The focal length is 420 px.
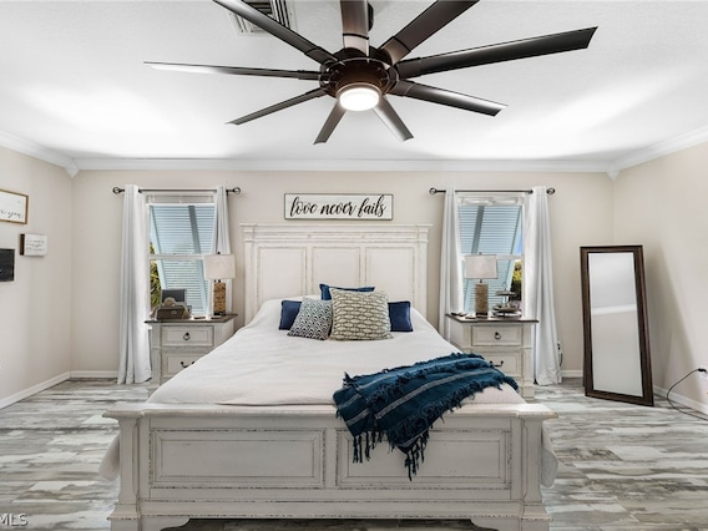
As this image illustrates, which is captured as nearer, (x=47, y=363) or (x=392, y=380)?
(x=392, y=380)

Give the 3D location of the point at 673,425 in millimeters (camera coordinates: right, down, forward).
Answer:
(2537, 1274, 3465)

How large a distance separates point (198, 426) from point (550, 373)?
3806 millimetres

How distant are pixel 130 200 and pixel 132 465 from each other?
3190 mm

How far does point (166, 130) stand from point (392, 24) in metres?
2.31

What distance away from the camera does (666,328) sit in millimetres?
4135

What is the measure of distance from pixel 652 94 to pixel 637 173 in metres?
1.86

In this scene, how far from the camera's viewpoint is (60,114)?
310 centimetres

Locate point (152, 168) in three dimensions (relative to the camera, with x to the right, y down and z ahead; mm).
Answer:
(-2198, -1054, 4531)

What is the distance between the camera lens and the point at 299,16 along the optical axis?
1.91m

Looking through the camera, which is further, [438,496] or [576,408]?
[576,408]

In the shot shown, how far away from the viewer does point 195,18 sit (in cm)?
191

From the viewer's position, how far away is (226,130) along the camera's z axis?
3.51m

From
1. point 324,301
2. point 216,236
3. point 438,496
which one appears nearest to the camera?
point 438,496

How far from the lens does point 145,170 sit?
455cm

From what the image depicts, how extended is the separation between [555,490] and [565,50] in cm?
228

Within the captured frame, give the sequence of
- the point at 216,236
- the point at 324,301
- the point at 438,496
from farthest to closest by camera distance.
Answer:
1. the point at 216,236
2. the point at 324,301
3. the point at 438,496

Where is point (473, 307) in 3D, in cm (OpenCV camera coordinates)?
(132, 46, 476)

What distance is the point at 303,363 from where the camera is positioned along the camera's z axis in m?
2.57

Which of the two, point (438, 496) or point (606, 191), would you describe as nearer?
point (438, 496)

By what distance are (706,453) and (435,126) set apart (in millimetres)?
3016

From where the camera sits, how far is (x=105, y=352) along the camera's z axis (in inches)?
179

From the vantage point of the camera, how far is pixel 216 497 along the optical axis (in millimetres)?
2013
